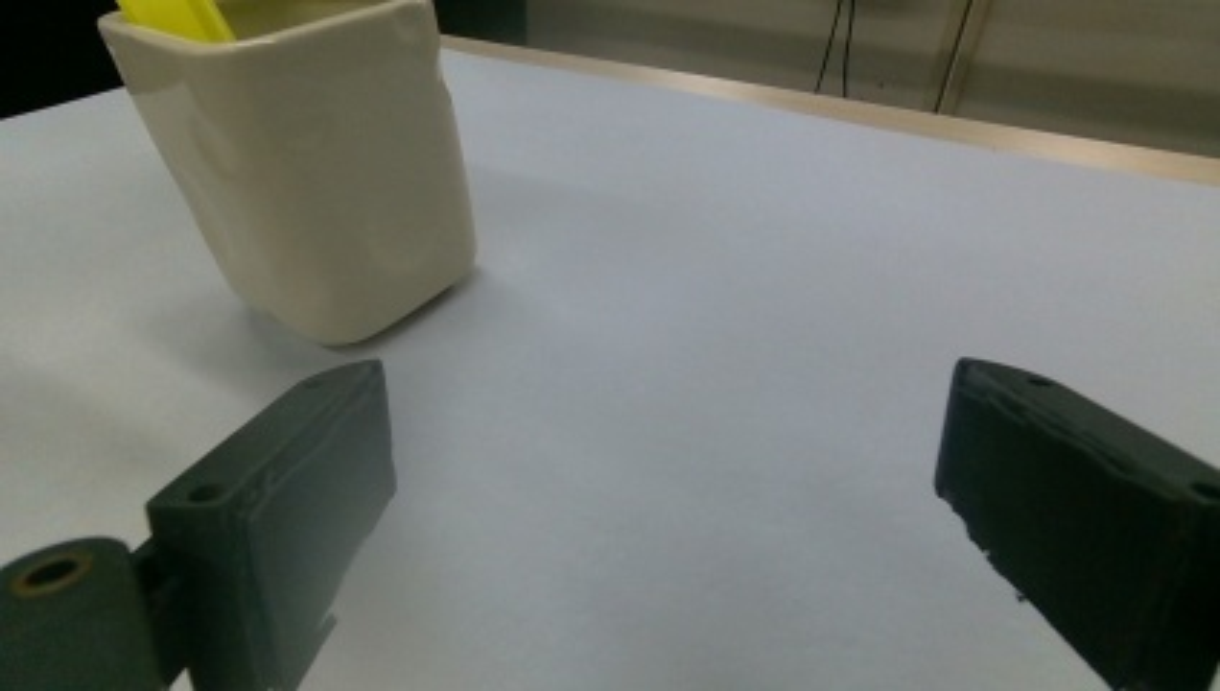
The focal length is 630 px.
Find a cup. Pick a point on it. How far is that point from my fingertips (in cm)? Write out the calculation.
Where the fingertips would meet: at (658, 381), depth: about 11.2 cm
Cup: at (297, 113), depth: about 17.5 cm
Ahead = object depth - fingertip depth = 17.5 - 11.2 = 6.3 cm
Right of the fingertips: about -9.6 cm
Down from the fingertips: about -7.1 cm
Distance = sqrt(ahead^2 + right^2 + down^2) = sqrt(6.3^2 + (-9.6)^2 + (-7.1)^2) = 13.5 cm
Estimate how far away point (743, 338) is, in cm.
22.8
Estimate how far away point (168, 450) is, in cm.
19.6
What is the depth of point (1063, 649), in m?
0.14
